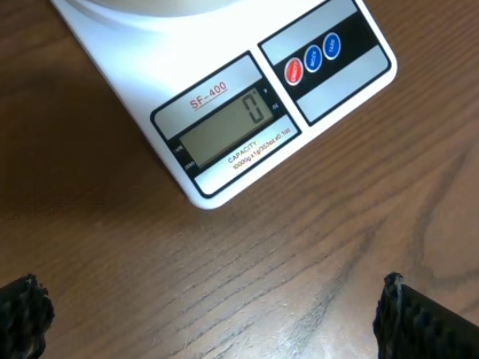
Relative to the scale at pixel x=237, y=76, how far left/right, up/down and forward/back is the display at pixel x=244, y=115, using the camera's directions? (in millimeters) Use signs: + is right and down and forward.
4, 21, 1
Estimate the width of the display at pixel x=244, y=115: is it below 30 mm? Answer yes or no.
yes
